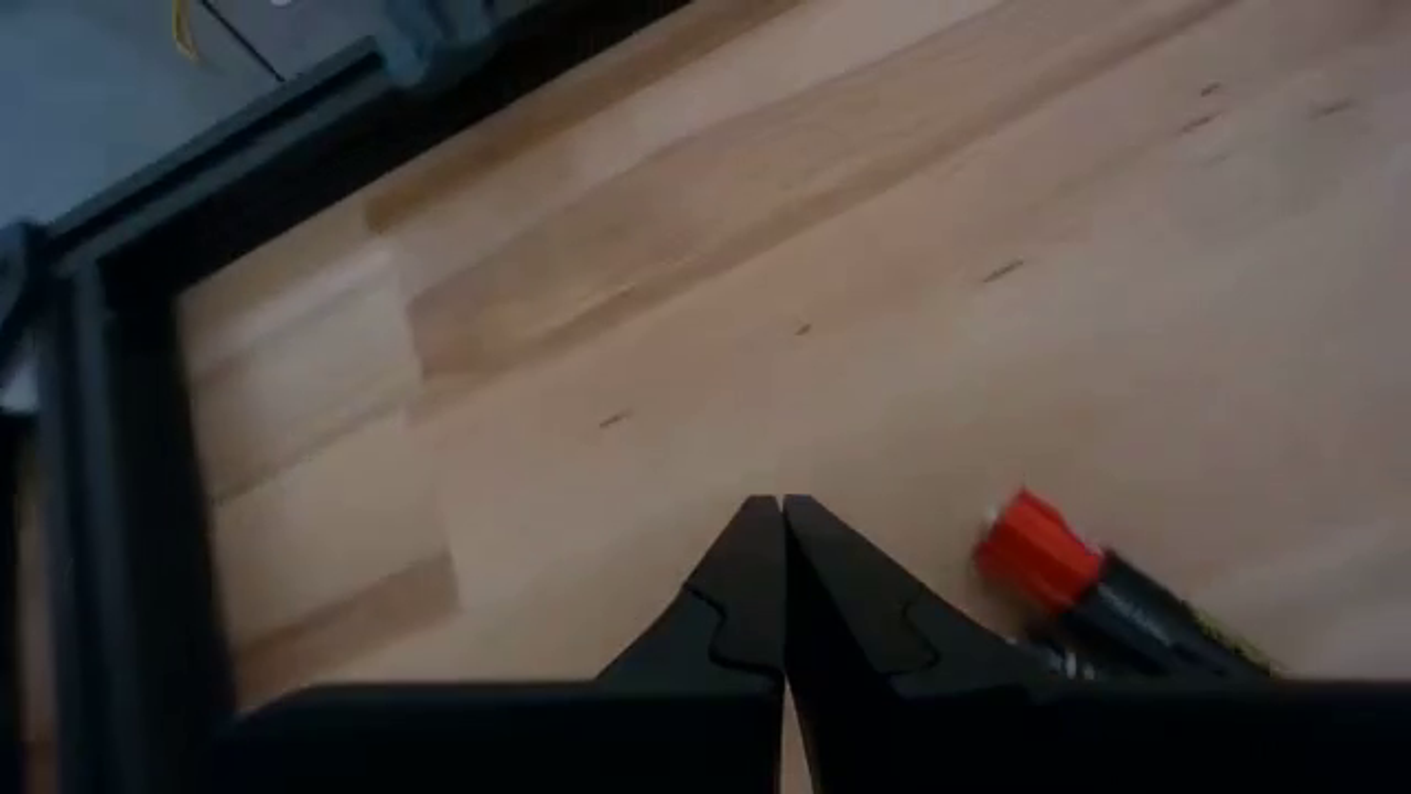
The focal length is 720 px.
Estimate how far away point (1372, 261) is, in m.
0.120
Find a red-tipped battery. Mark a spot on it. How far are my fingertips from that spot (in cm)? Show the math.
Where the fingertips would meet: pixel (776, 528), depth ≈ 11.0 cm
Red-tipped battery: pixel (1110, 605), depth ≈ 10.5 cm
Ahead = object depth - fingertip depth = 10.5 - 11.0 = -0.5 cm
Right of the fingertips ≈ 4.9 cm
Down from the fingertips ≈ 1.1 cm
Total distance = √(ahead² + right² + down²) = √((-0.5)² + 4.9² + 1.1²) = 5.0 cm
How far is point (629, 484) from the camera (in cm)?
14.1
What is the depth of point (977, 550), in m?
0.113
